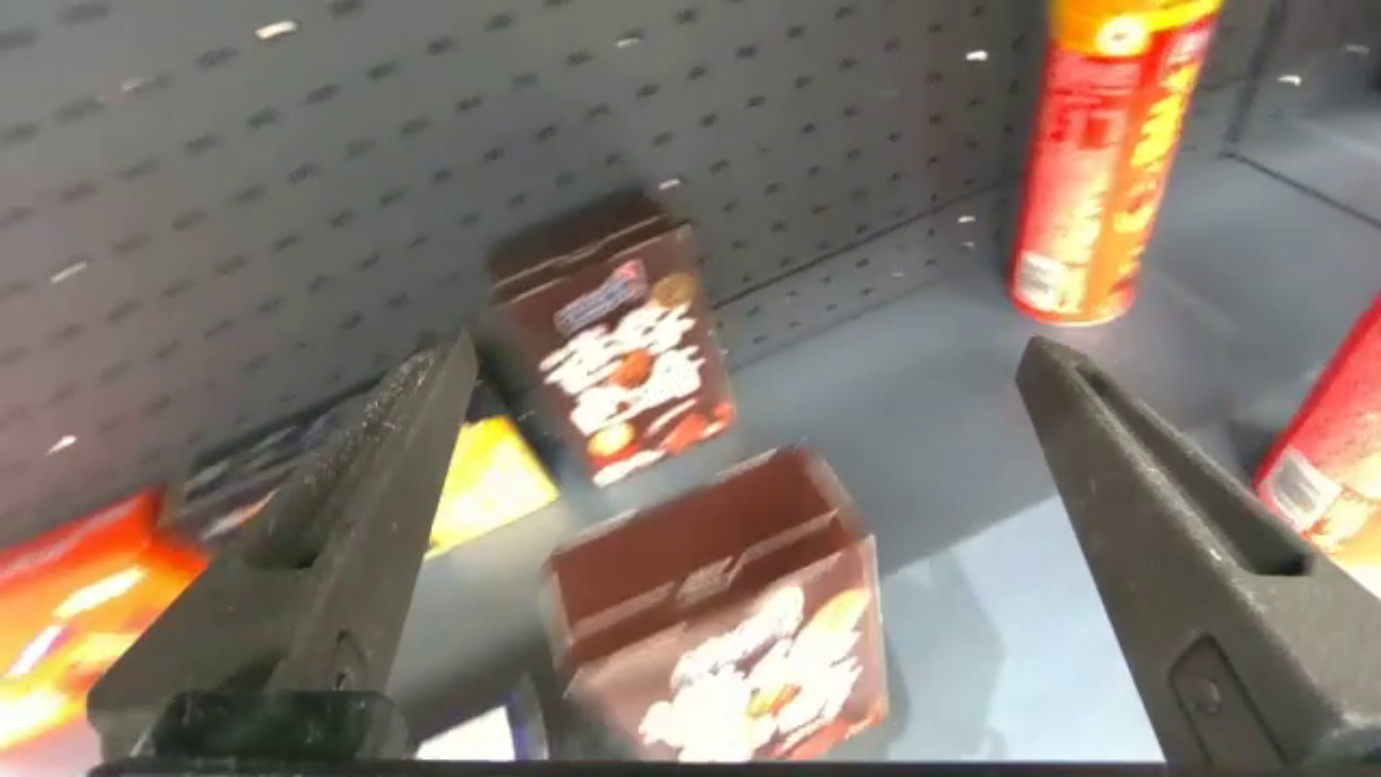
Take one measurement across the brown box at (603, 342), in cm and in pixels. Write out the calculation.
True size ≈ 9.0 cm
Opposite edges: (536, 373), (704, 296)
Size in pixels = √((704 − 536)² + (373 − 296)²) = 185 px
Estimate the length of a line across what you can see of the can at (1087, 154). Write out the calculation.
True size ≈ 6.6 cm
Opposite edges: (1032, 146), (1171, 167)
Size in pixels = √((1171 − 1032)² + (167 − 146)²) = 141 px
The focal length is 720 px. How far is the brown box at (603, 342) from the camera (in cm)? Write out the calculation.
Distance from the camera = focal length × true size ÷ size in pixels = 720 × 9.0 ÷ 185 = 35.0 cm
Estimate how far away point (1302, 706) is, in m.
0.062
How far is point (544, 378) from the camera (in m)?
0.345
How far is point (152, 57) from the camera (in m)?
0.248
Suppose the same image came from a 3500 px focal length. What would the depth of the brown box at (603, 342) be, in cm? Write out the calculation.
Distance from the camera = focal length × true size ÷ size in pixels = 3500 × 9.0 ÷ 185 = 170.3 cm
